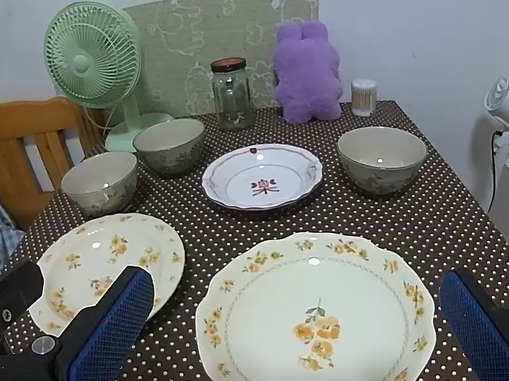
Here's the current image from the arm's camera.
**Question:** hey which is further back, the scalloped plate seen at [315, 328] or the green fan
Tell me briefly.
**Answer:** Looks like the green fan.

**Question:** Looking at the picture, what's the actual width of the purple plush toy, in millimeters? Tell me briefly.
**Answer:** That'd be about 122mm.

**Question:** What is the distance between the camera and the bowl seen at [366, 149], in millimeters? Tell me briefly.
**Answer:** It's 506mm away.

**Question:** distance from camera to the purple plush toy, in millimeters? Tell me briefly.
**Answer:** That's 664mm.

